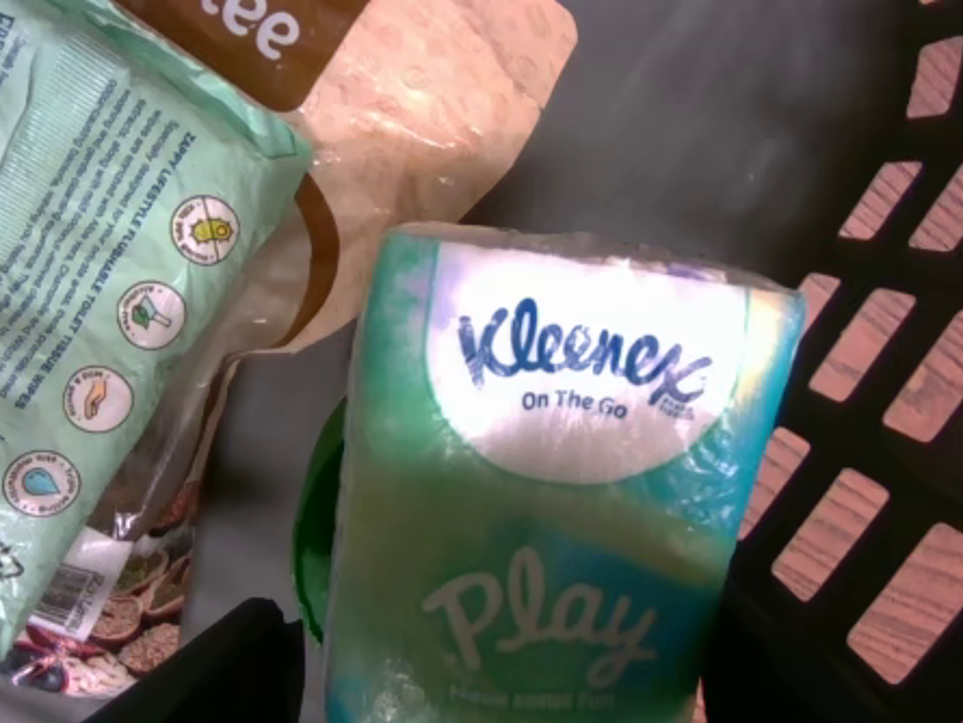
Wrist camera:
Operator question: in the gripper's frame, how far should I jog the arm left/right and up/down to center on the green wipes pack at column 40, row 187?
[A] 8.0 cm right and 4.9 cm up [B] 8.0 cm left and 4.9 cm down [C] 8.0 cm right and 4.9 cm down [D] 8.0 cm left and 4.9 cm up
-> D
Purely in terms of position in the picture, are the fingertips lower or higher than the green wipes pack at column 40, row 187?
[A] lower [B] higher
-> A
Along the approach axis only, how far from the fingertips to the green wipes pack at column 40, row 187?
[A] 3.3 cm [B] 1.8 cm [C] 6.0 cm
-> C
